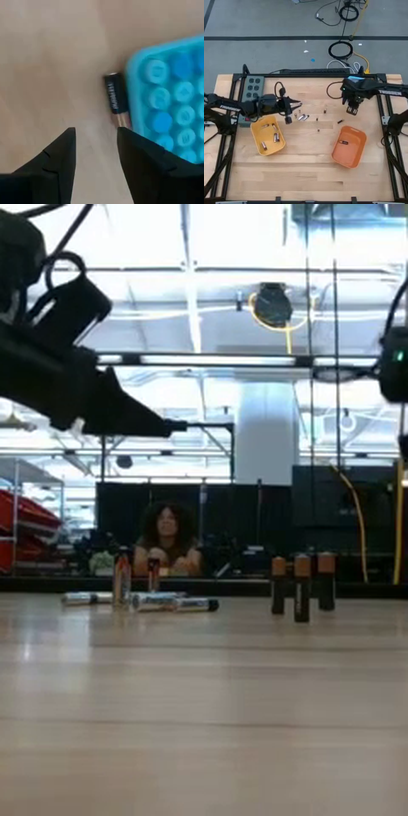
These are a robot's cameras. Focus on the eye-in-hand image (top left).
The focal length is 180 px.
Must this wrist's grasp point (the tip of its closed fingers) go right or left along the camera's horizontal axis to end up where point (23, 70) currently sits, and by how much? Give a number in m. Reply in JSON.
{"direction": "left", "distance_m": 0.054}

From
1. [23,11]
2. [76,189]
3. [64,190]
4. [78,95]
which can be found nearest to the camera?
[64,190]

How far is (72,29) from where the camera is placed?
0.432 ft

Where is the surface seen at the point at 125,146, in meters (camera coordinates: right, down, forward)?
(0.011, 0.022, 0.092)

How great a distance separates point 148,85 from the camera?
0.441 feet

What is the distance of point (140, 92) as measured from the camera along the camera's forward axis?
136mm

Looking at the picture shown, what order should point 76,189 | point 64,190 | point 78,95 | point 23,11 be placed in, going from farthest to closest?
point 76,189 → point 78,95 → point 23,11 → point 64,190

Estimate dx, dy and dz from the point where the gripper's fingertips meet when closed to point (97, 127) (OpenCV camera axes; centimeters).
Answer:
(0.0, 0.2, 4.7)

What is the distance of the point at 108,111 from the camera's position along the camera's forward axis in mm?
155

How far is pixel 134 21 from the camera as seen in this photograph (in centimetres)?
14.2

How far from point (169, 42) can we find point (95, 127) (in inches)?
3.56

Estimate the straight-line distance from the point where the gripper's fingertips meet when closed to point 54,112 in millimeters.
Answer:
49

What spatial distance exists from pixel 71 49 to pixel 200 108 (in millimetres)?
104

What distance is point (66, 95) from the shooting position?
0.467 ft

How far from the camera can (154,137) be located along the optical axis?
0.475 ft

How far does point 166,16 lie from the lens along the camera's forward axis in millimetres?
148

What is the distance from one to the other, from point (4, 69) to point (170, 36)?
130 mm

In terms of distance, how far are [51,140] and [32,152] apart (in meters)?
0.019

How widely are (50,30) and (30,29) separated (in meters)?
0.014

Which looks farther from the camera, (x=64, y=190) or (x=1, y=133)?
(x=1, y=133)

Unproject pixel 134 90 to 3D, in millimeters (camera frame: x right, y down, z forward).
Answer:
(23, -8, 138)

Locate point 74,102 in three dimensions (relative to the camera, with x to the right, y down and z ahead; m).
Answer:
(-0.022, 0.000, 0.146)

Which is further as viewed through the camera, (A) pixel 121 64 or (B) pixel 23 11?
(A) pixel 121 64

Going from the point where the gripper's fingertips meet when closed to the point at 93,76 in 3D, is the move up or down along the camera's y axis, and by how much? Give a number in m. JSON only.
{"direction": "up", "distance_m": 0.039}

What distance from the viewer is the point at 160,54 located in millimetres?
132

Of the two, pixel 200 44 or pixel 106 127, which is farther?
pixel 106 127

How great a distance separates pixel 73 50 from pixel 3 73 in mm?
54
